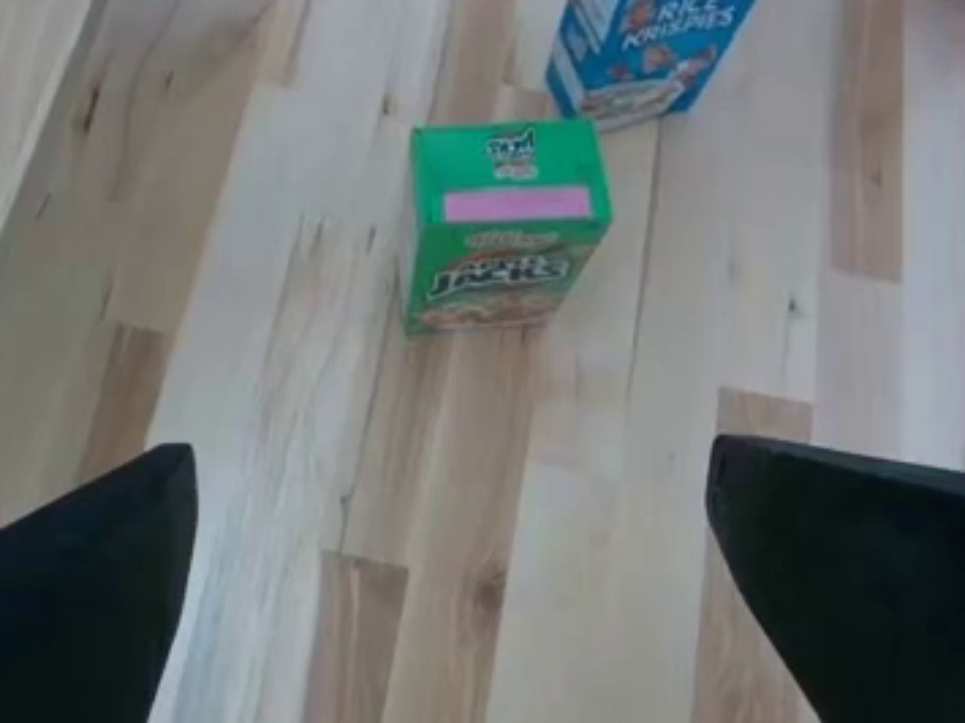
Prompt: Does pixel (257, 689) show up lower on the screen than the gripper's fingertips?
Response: yes

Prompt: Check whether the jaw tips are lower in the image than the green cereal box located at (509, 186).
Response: yes

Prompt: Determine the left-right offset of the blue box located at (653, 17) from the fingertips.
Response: 11.3 centimetres to the right

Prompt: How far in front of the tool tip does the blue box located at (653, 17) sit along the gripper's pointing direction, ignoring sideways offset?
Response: 31.2 centimetres

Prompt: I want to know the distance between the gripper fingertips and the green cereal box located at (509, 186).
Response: 23.0 centimetres

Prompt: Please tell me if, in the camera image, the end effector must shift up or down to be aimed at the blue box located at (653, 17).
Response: up

